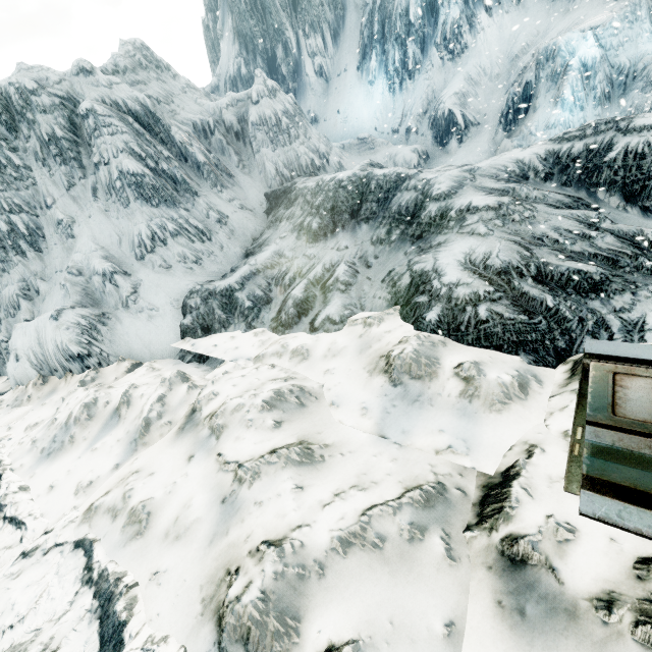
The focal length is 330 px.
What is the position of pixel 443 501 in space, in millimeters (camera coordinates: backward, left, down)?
(-4930, -1779, 2657)

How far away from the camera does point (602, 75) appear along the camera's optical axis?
14.2 m

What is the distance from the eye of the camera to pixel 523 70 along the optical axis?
17891mm

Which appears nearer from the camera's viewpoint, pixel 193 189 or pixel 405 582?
pixel 405 582

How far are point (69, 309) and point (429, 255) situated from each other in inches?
502

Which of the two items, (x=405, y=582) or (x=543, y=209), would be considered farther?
(x=543, y=209)

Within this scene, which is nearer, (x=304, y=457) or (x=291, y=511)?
(x=291, y=511)

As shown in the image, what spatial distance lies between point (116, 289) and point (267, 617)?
13137 mm

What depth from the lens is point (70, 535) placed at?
6.36 metres

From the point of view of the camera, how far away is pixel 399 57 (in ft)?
72.8

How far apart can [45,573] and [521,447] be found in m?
8.58

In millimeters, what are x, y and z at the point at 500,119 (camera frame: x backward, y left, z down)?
(-17188, -9211, -10876)

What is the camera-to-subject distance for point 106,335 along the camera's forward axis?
12.3m

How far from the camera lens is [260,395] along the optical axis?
7543 mm

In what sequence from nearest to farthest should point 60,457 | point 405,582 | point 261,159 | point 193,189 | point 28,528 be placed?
point 405,582, point 28,528, point 60,457, point 193,189, point 261,159

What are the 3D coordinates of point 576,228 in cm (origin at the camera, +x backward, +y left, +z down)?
(-803, -616, -240)

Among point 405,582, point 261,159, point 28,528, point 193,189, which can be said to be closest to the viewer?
point 405,582

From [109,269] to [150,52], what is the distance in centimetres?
1571

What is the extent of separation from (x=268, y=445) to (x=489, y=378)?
4.54 meters

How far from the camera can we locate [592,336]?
674 cm

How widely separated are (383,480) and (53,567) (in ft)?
20.3

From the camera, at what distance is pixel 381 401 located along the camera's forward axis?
700 centimetres

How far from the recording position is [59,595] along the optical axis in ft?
17.9
